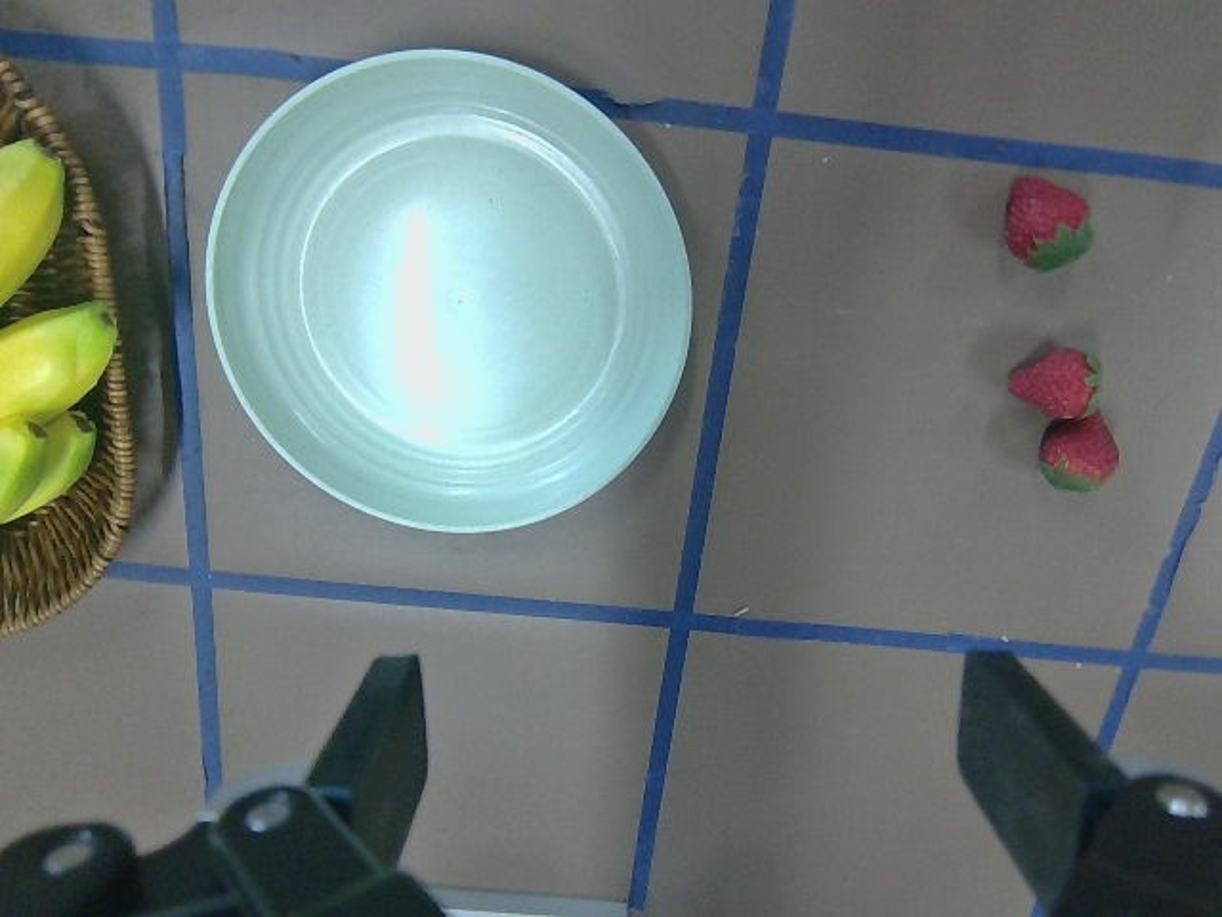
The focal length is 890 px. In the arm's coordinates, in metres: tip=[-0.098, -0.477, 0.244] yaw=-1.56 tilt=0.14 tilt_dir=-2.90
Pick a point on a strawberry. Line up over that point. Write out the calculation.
Strawberry: at (1051, 234)
Where the gripper would land: (646, 361)
Gap right in the picture ≈ 0.164 m
Gap up in the picture ≈ 0.050 m
Picture right, in the arm's axes = (cos(yaw), sin(yaw)) = (cos(-1.56), sin(-1.56)) = (0.011, -1.000)
Picture up, in the arm's axes = (-sin(yaw), cos(yaw)) = (1.000, 0.011)
Move = gap right × picture right + gap up × picture up = 0.164 × (0.011, -1.000) + 0.050 × (1.000, 0.011) = (0.052, -0.163) m
Target = tip + move = (-0.098, -0.477) + (0.052, -0.163) = (-0.046, -0.640) m
Distance to move = √(0.052² + (-0.163)²) = 0.171 m
Lined up already (within 0.02 m)? 0.171 ≥ 0.02, so no
